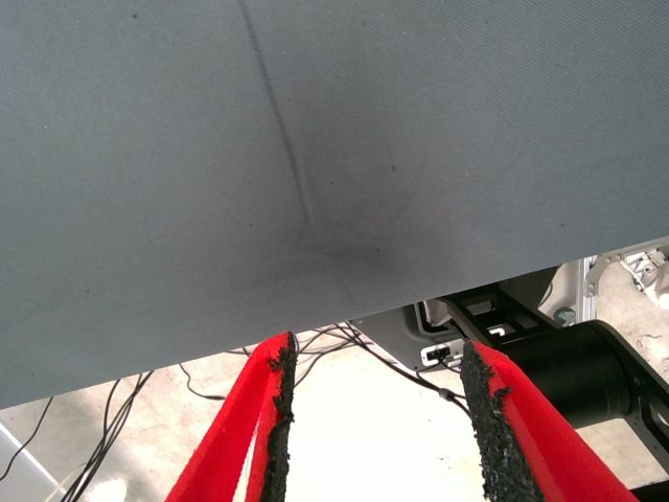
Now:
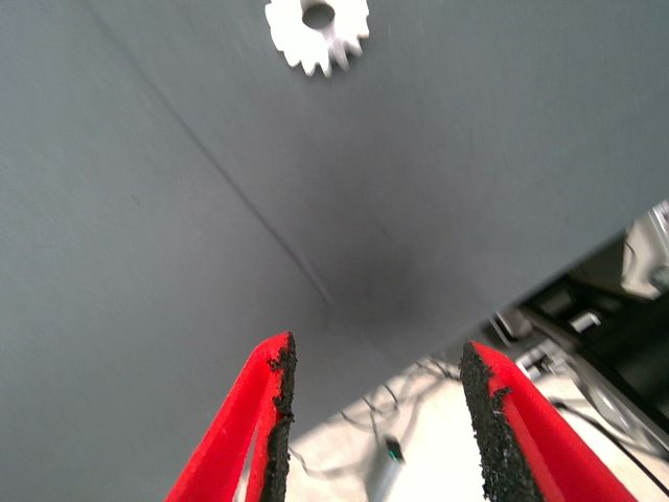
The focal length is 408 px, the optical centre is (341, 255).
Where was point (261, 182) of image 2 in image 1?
[289, 59]
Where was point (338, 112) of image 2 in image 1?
[402, 16]
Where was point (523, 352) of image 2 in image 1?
[431, 344]
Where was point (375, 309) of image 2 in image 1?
[352, 244]
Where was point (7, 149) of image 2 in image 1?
out of view
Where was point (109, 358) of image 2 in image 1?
[38, 193]
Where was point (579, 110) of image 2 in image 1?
[623, 122]
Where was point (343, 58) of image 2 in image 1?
out of view
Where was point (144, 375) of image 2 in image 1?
[75, 228]
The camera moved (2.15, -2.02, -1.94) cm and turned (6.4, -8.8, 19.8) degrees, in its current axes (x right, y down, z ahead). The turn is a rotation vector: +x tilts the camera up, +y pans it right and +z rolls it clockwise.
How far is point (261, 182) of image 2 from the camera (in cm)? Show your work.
Same point in image 1: (289, 59)
Lens distortion: small
Corrected for the turn = (289, 59) rotated by (-6.4, 8.8, -19.8) degrees = (300, 131)
Disparity in y = 131 - 182 = -51 px
Pixels from centre = 131 - 255 = -124 px
Depth = (focal length * move down - pixels from centre * move ahead) / disparity = (408 * (-2.02) - (-124) * (-1.94)) / (-51) = (-824.16 - 240.56) / (-51) = -1064.72 / (-51) = 20.9 cm
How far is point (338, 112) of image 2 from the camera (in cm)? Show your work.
Same point in image 1: (402, 16)
Lens distortion: small
Corrected for the turn = (402, 16) rotated by (-6.4, 8.8, -19.8) degrees = (386, 53)
Disparity in y = 53 - 112 = -59 px
Pixels from centre = 53 - 255 = -202 px
Depth = (focal length * move down - pixels from centre * move ahead) / disparity = (408 * (-2.02) - (-202) * (-1.94)) / (-59) = (-824.16 - 391.88) / (-59) = -1216.04 / (-59) = 20.6 cm
